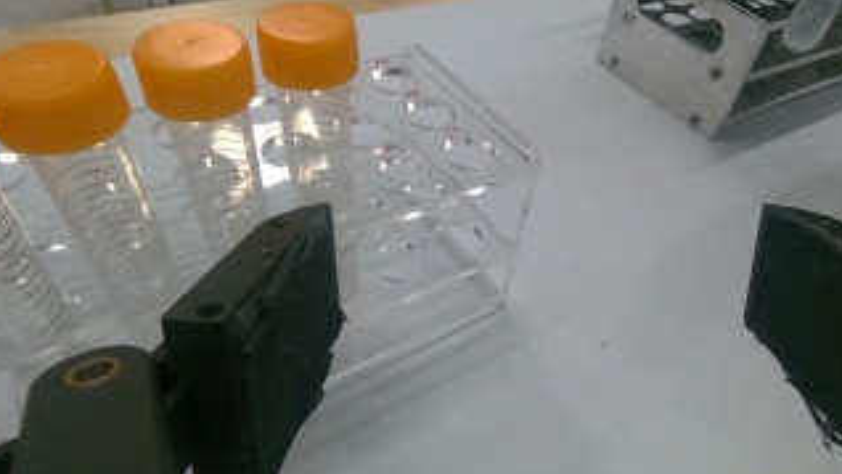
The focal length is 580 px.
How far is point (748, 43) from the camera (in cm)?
29.6
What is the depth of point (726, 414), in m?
0.205
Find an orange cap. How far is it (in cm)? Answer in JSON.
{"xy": [48, 94], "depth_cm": 9.4}
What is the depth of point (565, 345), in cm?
21.8
